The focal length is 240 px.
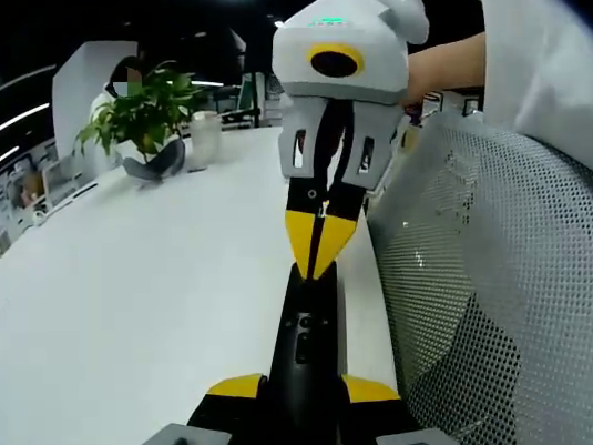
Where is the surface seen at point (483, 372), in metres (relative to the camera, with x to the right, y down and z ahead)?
(0.121, 0.090, 0.090)

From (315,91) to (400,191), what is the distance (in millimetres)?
167

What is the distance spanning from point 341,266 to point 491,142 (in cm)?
18.3

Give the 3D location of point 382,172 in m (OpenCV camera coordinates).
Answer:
(0.053, -0.032, 0.137)

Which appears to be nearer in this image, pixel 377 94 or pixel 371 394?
pixel 371 394

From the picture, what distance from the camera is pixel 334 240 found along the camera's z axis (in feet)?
0.477

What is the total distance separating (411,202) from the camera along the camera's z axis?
229mm

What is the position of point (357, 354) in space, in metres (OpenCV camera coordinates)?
(0.039, 0.083, 0.129)

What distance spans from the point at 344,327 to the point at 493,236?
13.1 cm

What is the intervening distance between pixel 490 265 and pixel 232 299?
0.657 ft

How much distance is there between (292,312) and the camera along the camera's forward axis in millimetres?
138

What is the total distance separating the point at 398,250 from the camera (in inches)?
8.68

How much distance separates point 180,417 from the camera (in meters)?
0.089

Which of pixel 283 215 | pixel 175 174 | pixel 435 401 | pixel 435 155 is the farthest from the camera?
pixel 175 174

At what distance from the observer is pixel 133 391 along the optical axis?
0.098m

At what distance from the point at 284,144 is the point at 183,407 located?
17.9 centimetres

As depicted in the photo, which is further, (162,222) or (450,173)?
(162,222)

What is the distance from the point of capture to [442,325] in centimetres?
13.8

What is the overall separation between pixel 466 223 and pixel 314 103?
147 mm

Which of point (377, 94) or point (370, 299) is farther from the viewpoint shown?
point (370, 299)

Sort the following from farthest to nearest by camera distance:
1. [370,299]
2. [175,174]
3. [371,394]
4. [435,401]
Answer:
1. [175,174]
2. [370,299]
3. [435,401]
4. [371,394]

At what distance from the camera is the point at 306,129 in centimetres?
14.6

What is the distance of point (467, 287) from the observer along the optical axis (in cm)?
13.4
